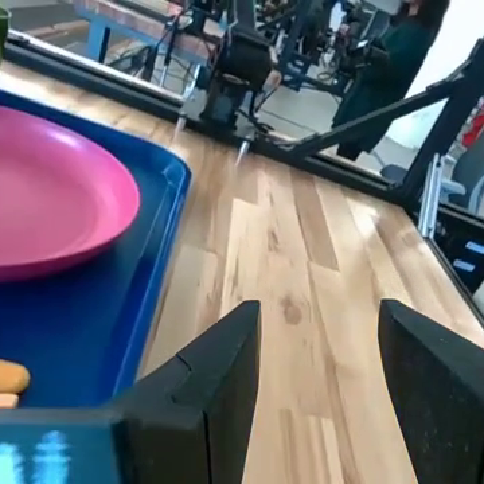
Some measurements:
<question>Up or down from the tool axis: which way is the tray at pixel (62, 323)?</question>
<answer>down</answer>
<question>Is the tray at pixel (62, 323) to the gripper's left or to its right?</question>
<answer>left</answer>
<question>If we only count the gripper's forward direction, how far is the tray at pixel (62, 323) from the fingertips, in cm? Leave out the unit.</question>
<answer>15.0</answer>
